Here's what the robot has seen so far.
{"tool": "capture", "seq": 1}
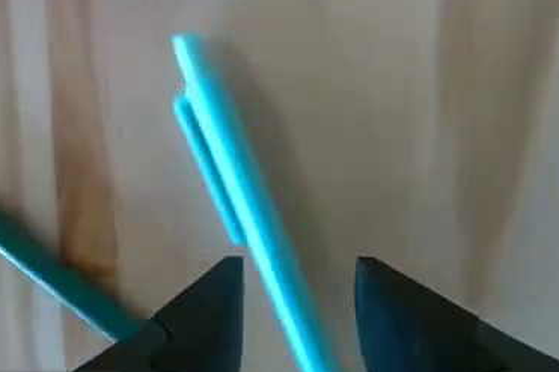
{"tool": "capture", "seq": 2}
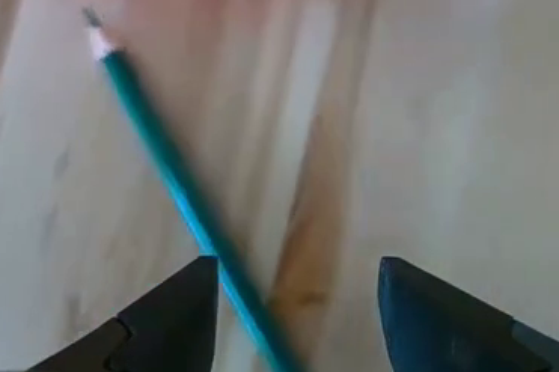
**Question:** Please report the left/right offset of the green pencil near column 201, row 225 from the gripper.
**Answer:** Around 2.7 cm to the left.

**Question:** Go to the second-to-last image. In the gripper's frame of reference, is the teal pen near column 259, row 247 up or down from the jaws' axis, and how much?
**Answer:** 0.3 cm up relative to the gripper axis.

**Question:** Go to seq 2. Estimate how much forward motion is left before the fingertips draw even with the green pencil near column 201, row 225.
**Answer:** Close to 2.5 cm.

